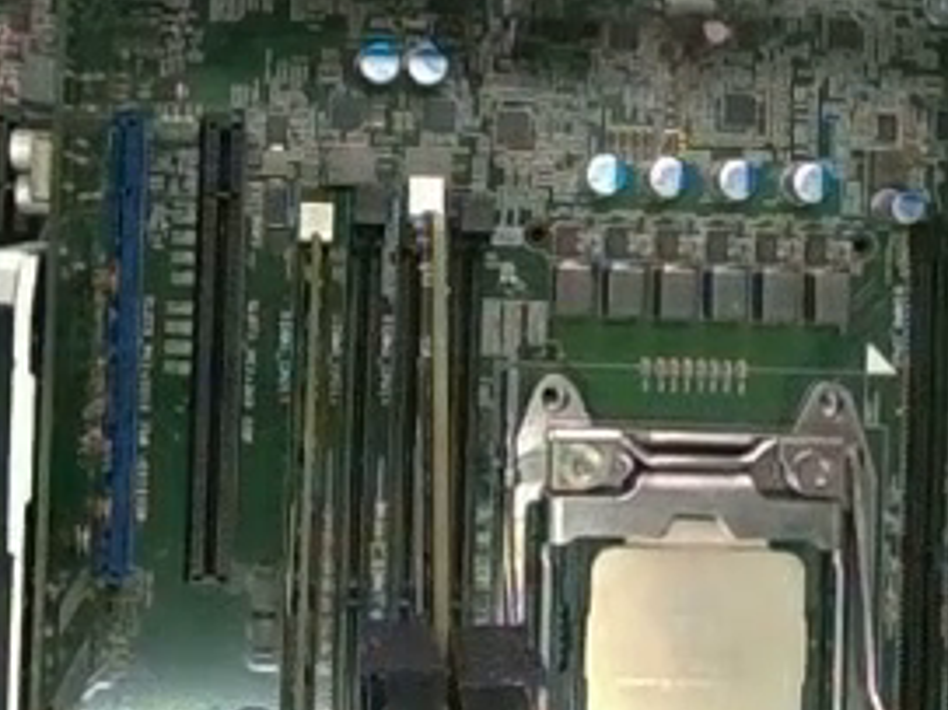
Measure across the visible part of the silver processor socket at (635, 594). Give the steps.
Real size ~ 7.5 cm
Edge pixels: (501, 594), (876, 594)
Size in the image = 876 - 501 = 375 px
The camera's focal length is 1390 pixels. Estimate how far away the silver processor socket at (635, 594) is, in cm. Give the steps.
Depth = focal length * real size / size in the image = 1390 * 7.5 / 375 = 27.8 cm
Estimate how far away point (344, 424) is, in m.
0.28
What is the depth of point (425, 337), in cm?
27.2
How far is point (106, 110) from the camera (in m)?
0.24
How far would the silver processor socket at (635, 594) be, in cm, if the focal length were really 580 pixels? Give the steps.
Depth = focal length * real size / size in the image = 580 * 7.5 / 375 = 11.6 cm
